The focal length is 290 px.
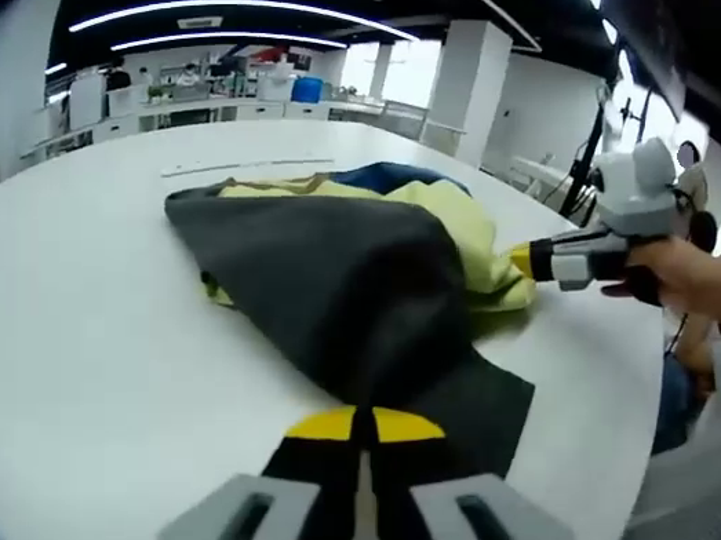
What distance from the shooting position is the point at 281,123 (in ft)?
2.80

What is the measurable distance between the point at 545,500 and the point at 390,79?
265.49 inches

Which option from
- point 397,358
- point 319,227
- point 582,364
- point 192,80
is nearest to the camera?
point 397,358

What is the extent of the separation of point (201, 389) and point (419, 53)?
21.029 feet

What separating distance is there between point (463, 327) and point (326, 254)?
8.6cm

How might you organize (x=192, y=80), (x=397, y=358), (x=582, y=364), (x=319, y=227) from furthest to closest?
(x=192, y=80)
(x=582, y=364)
(x=319, y=227)
(x=397, y=358)

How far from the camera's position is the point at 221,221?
0.19m

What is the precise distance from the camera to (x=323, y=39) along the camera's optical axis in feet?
17.71

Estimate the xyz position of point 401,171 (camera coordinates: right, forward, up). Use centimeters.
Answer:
(4.9, 33.5, 11.9)

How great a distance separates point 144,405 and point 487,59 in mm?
4899

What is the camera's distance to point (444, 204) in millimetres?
194

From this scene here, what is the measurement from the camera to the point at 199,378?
0.399ft

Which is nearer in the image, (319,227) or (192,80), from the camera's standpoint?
(319,227)

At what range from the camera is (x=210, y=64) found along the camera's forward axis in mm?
4082

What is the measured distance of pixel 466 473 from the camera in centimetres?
6.1

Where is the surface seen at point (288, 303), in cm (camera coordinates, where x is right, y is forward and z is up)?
(-3.5, 13.8, -1.6)

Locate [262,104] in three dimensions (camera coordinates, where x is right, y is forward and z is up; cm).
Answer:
(-77.3, 196.4, 133.6)

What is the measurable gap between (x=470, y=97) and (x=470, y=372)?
4.53 meters

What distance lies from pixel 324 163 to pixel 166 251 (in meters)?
0.34

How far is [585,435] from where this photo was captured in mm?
119

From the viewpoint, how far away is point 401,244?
0.14 m

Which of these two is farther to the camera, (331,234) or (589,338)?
(589,338)

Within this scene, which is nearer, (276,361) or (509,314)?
(276,361)
